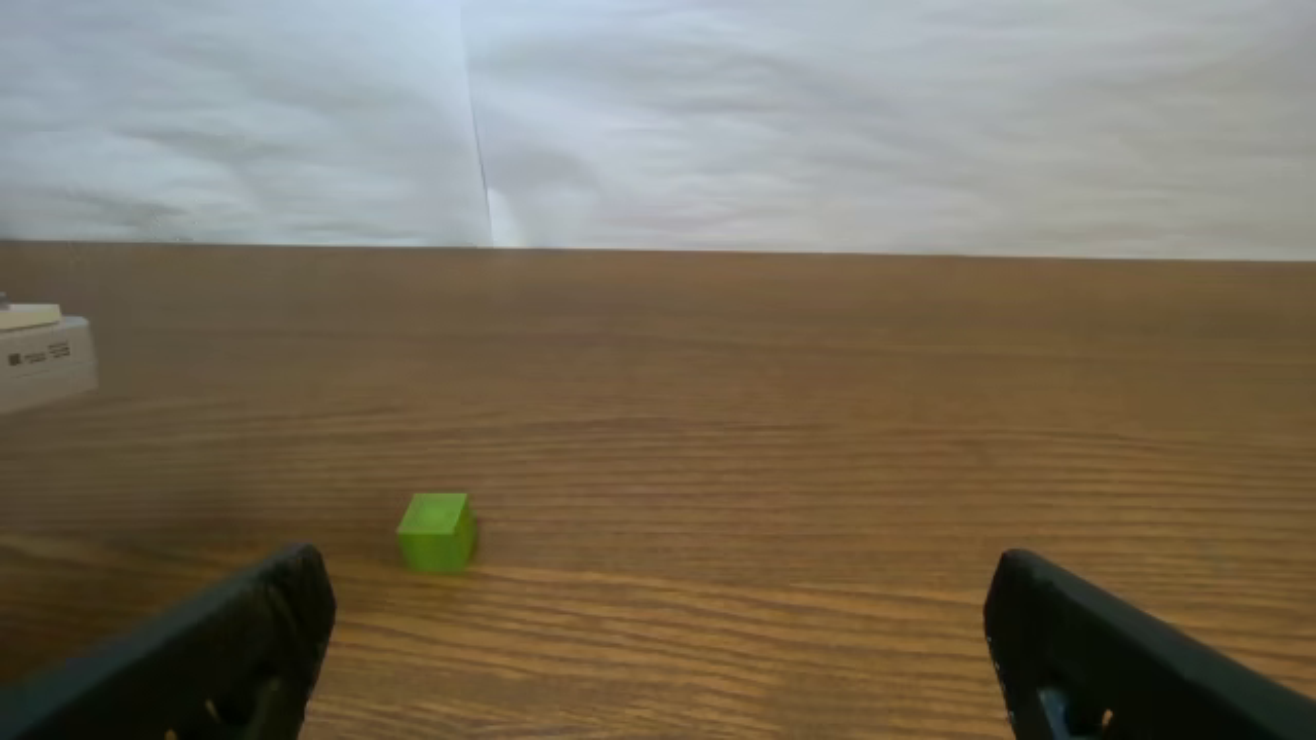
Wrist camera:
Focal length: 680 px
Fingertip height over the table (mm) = 168
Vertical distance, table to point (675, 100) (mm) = 133
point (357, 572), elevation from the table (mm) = 0
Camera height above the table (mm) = 248
